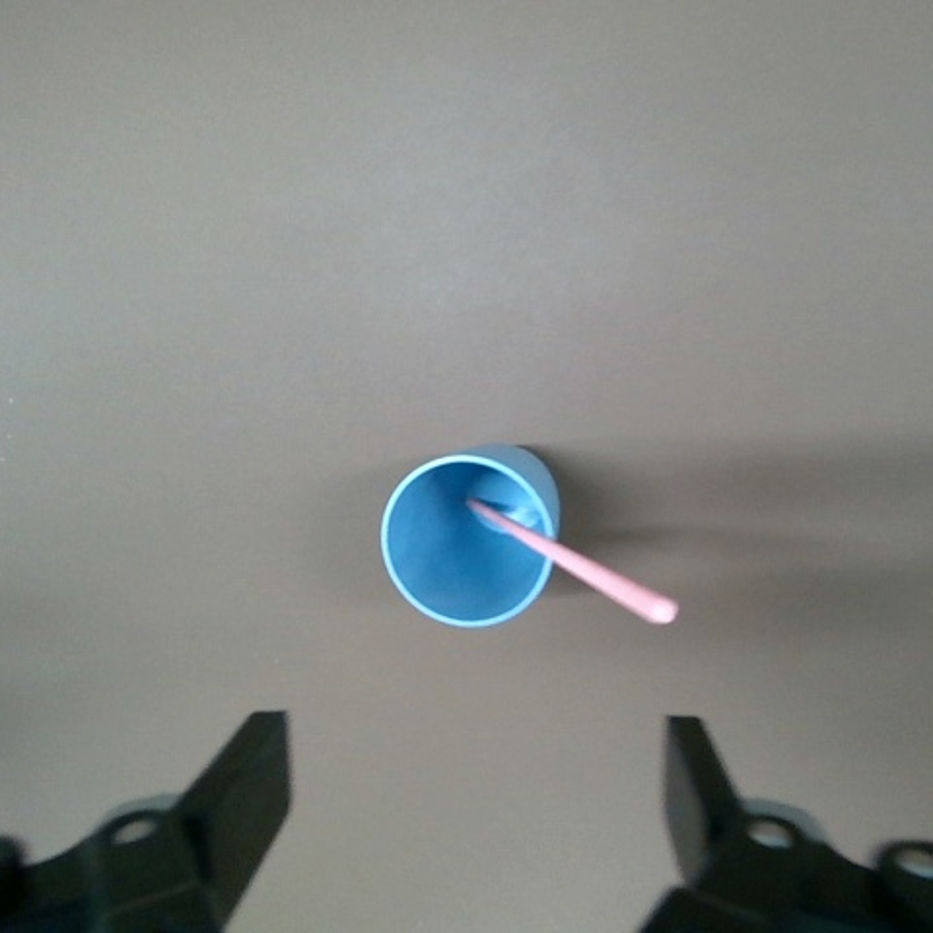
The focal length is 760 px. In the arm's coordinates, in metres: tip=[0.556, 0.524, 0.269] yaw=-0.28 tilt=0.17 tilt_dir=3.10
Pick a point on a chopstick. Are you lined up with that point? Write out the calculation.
Chopstick: at (572, 560)
Where the gripper would land: (589, 500)
Error right in the image ≈ 0.008 m (measured parallel to the ground, though from here the point appears left of the landing spot)
Error up in the image ≈ 0.014 m (measured parallel to the ground, though from here the point appears below the landing spot)
Image right, in the arm's axes = (cos(yaw), sin(yaw)) = (cos(-0.28), sin(-0.28)) = (0.961, -0.276)
Image up, in the arm's axes = (-sin(yaw), cos(yaw)) = (0.276, 0.961)
Move = error right × image right + error up × image up = 0.008 × (0.961, -0.276) + 0.014 × (0.276, 0.961) = (0.012, 0.011) m
New position = tip + move = (0.556, 0.524) + (0.012, 0.011) = (0.568, 0.535) m
Distance to move = √(0.012² + 0.011²) = 0.016 m
Lined up (within 0.02 m)? 0.016 < 0.02, so yes
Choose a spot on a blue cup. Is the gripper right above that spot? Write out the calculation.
Blue cup: at (467, 541)
Where the gripper would land: (589, 500)
Error right in the image ≈ -0.065 m
Error up in the image ≈ -0.019 m
Image right, in the arm's axes = (cos(yaw), sin(yaw)) = (cos(-0.28), sin(-0.28)) = (0.961, -0.276)
Image up, in the arm's axes = (-sin(yaw), cos(yaw)) = (0.276, 0.961)
Move = error right × image right + error up × image up = -0.065 × (0.961, -0.276) + (-0.019) × (0.276, 0.961) = (-0.068, 0.000) m
New position = tip + move = (0.556, 0.524) + (-0.068, 0.000) = (0.488, 0.524) m
Distance to move = √((-0.068)² + 0.000²) = 0.068 m
Lined up (within 0.02 m)? 0.068 ≥ 0.02, so no
